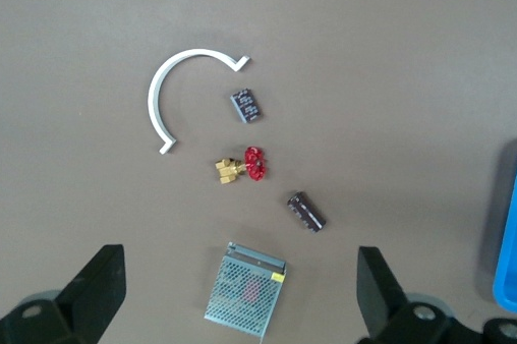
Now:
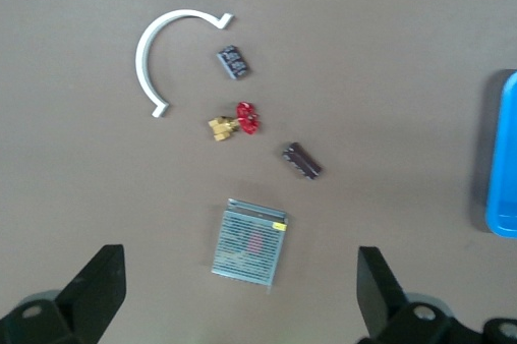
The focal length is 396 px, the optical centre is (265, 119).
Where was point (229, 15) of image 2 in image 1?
[246, 58]
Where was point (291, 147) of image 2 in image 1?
[297, 196]
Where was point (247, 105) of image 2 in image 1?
[256, 150]
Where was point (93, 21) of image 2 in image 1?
[109, 51]
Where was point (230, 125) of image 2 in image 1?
[237, 169]
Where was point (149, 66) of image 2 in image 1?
[160, 101]
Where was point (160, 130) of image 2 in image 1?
[165, 166]
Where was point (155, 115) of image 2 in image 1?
[161, 151]
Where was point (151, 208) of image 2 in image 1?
[148, 244]
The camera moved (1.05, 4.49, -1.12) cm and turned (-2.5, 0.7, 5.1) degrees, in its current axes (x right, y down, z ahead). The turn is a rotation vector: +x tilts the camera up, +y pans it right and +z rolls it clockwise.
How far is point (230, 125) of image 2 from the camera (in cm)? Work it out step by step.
Match in image 1: (237, 169)
Lens distortion: small
With the camera's turn undone = (237, 169) rotated by (2.5, -0.7, -5.1) degrees = (236, 154)
Disparity in y = 154 - 125 = 29 px
Pixels from centre = 154 - 119 = 35 px
Depth = (focal length * move down - pixels from centre * move ahead) / disparity = (396 * 4.49 - 35 * (-1.12)) / 29 = (1778.04 - (-39.2)) / 29 = 1817.24 / 29 = 62.7 cm
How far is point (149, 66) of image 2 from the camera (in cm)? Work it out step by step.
Match in image 1: (160, 101)
Lens distortion: small
With the camera's turn undone = (160, 101) rotated by (2.5, -0.7, -5.1) degrees = (153, 93)
Disparity in y = 93 - 66 = 27 px
Pixels from centre = 93 - 119 = -26 px
Depth = (focal length * move down - pixels from centre * move ahead) / disparity = (396 * 4.49 - (-26) * (-1.12)) / 27 = (1778.04 - 29.12) / 27 = 1748.92 / 27 = 64.8 cm
